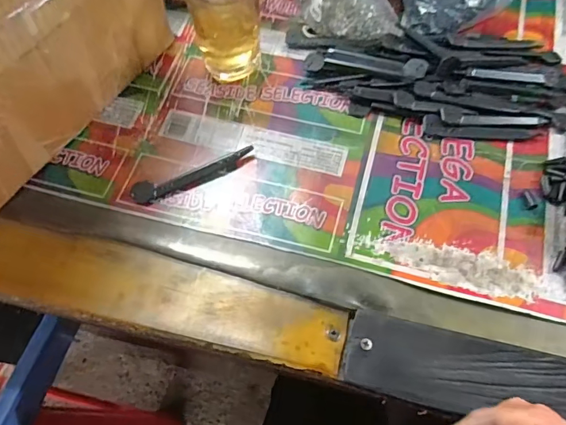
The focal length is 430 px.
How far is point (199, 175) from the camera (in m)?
0.329
